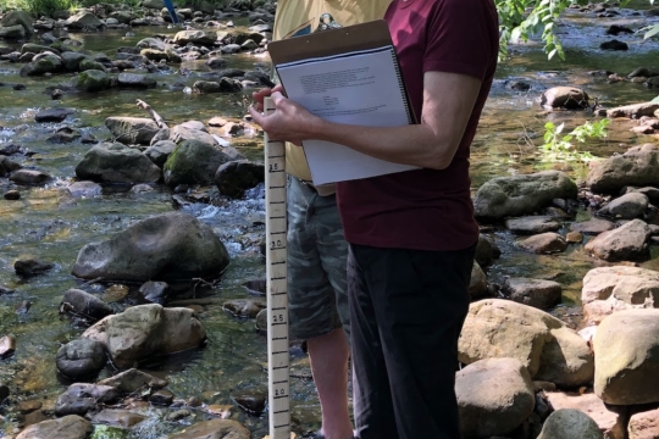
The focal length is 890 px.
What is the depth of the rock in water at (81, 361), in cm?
441.0
